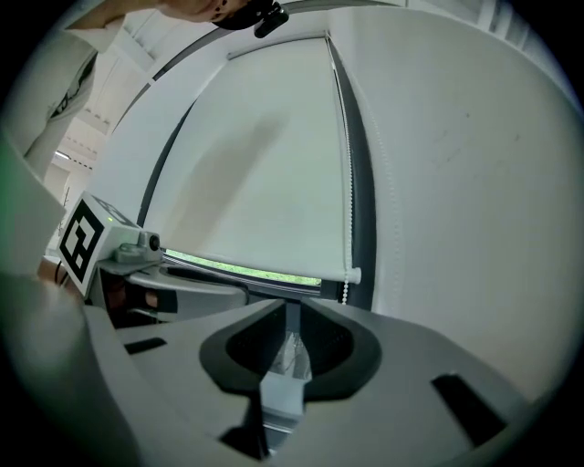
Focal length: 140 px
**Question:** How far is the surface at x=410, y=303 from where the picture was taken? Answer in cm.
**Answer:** 10 centimeters

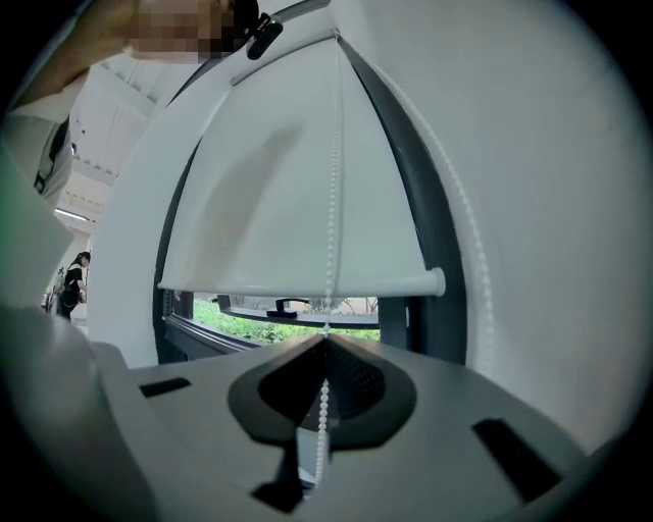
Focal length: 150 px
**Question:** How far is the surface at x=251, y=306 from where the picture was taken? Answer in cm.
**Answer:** 56 centimeters

